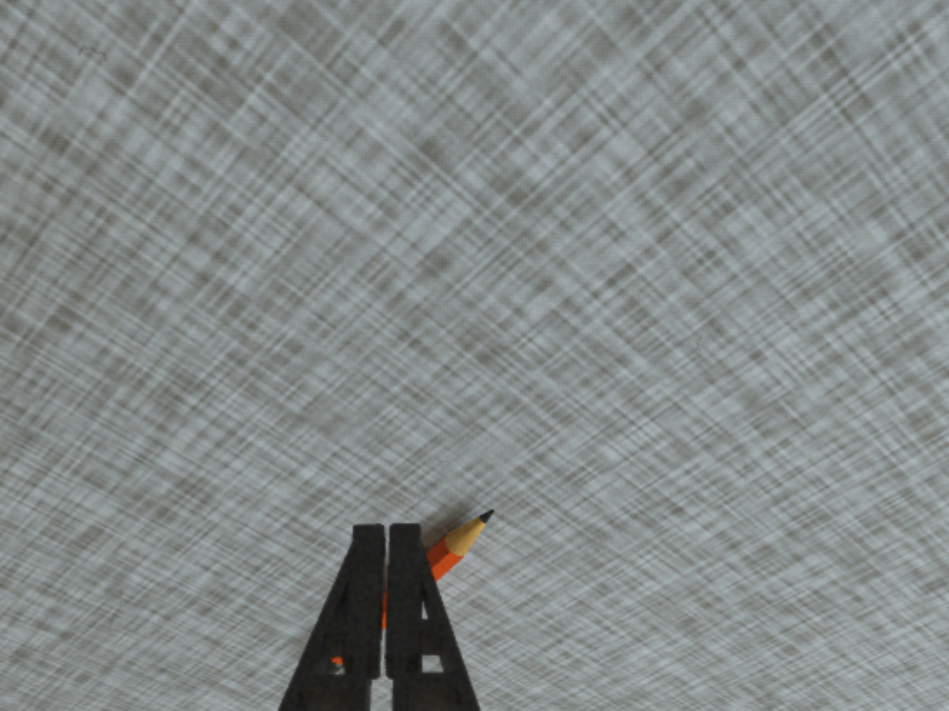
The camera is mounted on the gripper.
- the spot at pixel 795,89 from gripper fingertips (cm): 13.7
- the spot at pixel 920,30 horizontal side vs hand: right
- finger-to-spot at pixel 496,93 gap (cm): 10.3
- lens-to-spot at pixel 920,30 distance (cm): 17.2
